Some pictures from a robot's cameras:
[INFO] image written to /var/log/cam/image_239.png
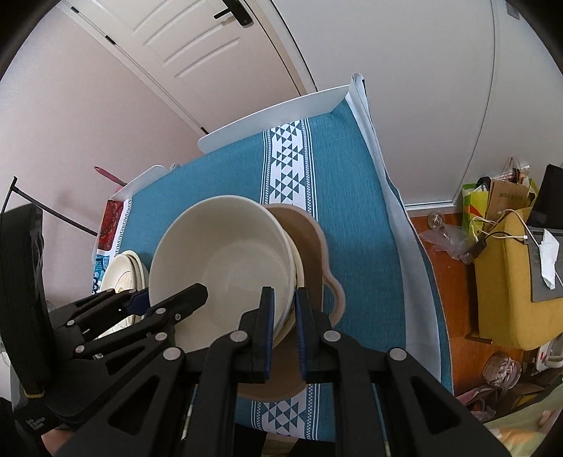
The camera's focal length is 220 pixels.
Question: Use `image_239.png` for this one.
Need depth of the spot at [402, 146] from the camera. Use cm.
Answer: 51.6 centimetres.

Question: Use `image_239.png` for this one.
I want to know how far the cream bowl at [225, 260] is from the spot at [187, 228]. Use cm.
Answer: 3.8 centimetres.

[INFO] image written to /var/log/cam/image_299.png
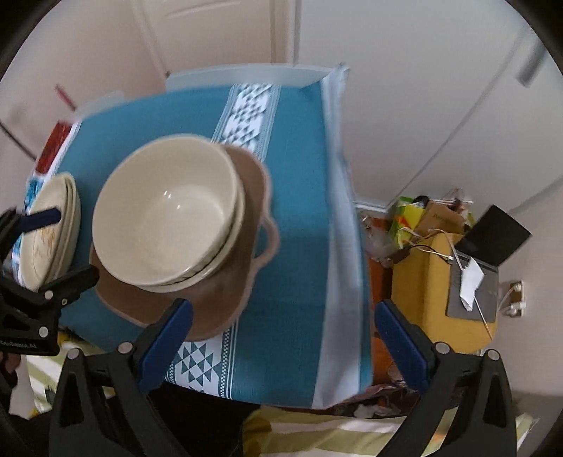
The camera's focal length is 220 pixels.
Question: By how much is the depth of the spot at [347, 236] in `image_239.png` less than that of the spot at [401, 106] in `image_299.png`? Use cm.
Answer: 21.4 centimetres.

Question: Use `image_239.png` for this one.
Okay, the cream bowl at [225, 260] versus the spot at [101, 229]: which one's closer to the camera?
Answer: The cream bowl at [225, 260].

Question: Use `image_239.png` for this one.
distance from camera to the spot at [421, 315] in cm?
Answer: 12.7 centimetres.

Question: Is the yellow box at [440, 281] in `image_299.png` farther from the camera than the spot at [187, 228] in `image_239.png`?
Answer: Yes.

